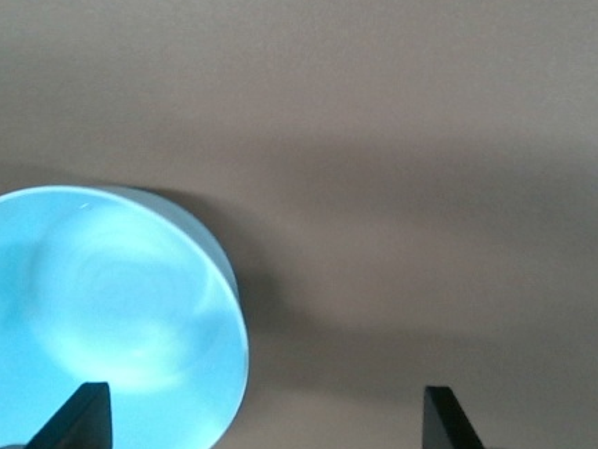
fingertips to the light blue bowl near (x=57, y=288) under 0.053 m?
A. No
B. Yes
A.
